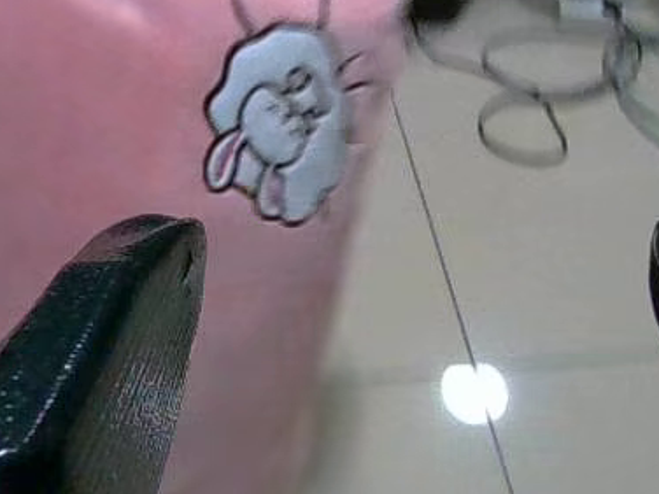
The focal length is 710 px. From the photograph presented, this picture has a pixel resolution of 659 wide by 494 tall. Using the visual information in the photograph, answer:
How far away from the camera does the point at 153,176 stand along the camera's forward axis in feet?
1.053

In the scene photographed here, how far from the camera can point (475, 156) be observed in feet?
3.433

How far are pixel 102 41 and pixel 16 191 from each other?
70mm

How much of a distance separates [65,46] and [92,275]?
0.237 m

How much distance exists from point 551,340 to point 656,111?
529 mm

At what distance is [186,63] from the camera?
0.309m

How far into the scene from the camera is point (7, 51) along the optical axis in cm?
27.3

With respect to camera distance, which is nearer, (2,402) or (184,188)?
(2,402)

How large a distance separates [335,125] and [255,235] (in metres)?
0.071

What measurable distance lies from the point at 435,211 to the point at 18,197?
725mm

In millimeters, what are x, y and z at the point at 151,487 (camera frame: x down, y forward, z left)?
(27, 86, 20)

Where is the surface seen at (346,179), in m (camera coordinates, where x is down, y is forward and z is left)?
(-0.038, 0.394, -0.009)

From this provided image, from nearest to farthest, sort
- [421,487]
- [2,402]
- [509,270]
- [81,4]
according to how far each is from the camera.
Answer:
[2,402]
[81,4]
[421,487]
[509,270]

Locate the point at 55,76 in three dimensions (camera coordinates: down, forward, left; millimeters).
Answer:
(-68, 284, 108)

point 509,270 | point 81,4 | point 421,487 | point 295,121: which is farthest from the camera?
point 509,270

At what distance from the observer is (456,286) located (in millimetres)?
883

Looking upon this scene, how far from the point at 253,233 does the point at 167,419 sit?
10.94 inches

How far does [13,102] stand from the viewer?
0.280 meters

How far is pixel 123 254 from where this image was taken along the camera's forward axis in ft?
0.255

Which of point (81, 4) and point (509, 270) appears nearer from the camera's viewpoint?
point (81, 4)

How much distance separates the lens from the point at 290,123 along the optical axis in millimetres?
351

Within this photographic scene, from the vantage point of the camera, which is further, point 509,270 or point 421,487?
point 509,270

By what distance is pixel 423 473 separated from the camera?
0.724 meters
